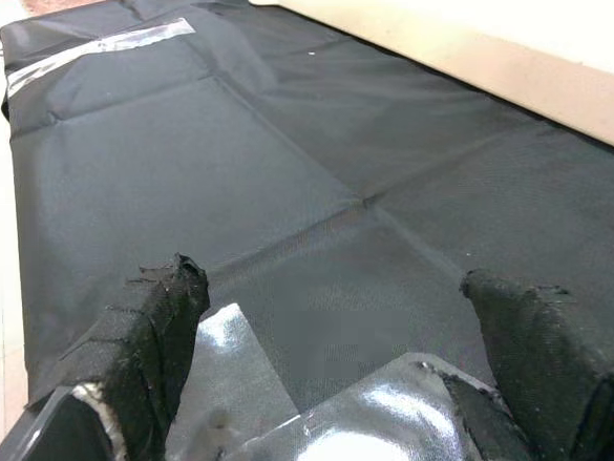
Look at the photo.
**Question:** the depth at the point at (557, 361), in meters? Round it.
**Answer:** Approx. 0.07 meters.

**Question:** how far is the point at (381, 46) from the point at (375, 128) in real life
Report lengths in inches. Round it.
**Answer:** Approx. 5 inches.

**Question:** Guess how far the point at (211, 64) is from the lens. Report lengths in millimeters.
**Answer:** Approx. 341 millimeters.

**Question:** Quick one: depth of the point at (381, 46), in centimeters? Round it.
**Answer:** Approx. 34 centimeters.

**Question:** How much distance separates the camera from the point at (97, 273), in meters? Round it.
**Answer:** Approx. 0.19 meters.

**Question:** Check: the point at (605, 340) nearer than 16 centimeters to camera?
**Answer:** Yes.

